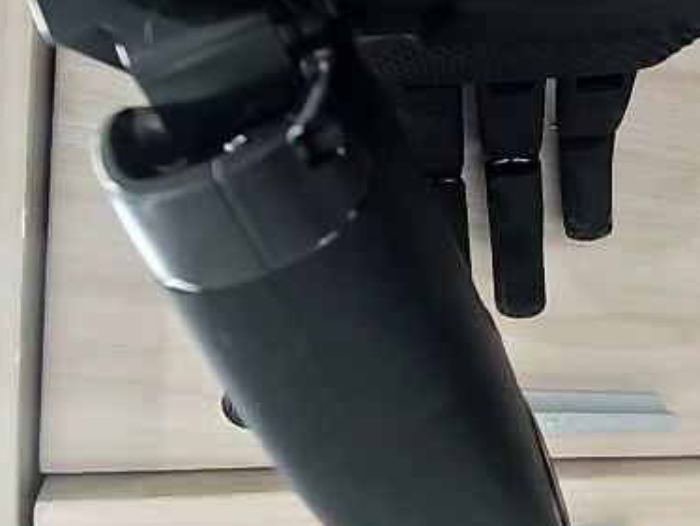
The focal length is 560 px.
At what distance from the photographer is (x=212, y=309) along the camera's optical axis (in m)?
0.06

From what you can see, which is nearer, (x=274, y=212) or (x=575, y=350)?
(x=274, y=212)

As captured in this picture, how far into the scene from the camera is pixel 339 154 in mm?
49

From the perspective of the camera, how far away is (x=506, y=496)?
6.4 cm

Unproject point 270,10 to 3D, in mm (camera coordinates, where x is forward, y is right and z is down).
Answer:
(52, -7, -23)

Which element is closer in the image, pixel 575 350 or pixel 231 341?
pixel 231 341

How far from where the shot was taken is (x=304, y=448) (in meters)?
0.06

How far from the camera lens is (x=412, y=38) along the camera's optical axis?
0.07 metres

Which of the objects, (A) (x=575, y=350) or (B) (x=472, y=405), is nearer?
(B) (x=472, y=405)

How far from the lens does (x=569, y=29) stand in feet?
0.20

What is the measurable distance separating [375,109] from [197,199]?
0.02m

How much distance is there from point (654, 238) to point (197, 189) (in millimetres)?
196

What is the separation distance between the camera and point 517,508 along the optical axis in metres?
0.07

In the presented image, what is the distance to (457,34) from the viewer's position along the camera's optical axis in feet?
0.21

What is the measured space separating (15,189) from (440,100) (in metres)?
0.10

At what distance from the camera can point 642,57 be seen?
0.08 meters

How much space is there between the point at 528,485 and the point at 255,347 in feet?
0.12

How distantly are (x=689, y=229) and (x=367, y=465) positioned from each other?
0.19 m

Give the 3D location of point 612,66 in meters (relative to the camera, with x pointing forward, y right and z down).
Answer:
(0.080, 0.040, -0.030)

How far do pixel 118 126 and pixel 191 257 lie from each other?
1.5cm

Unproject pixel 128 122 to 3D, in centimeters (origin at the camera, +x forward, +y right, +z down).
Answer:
(5.6, -2.1, -1.3)
